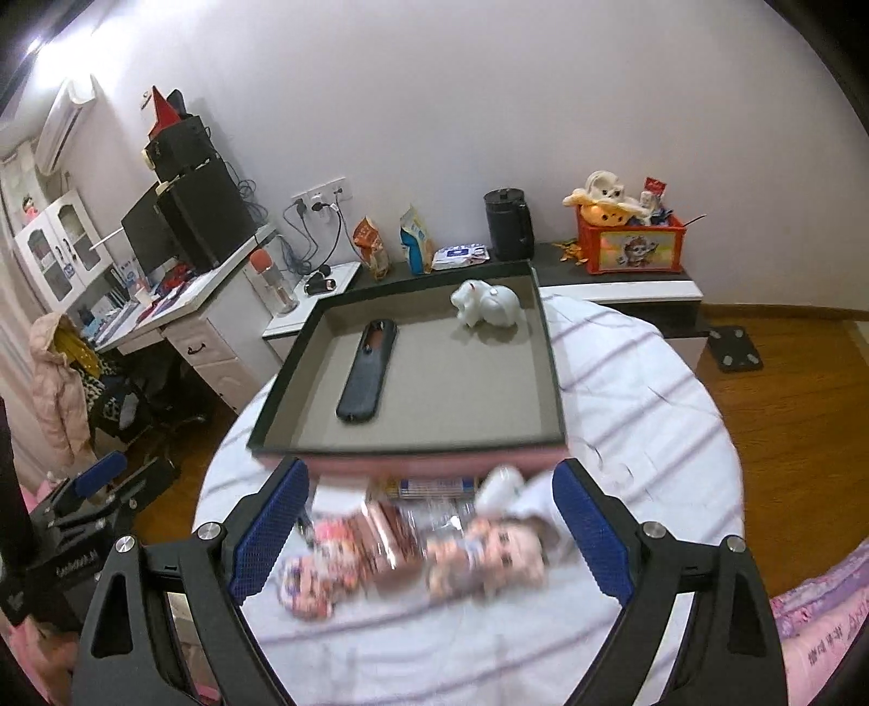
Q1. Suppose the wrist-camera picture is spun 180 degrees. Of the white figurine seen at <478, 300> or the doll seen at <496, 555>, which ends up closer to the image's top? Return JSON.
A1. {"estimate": "the doll"}

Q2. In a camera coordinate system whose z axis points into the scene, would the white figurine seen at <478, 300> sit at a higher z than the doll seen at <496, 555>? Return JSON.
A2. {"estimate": "yes"}

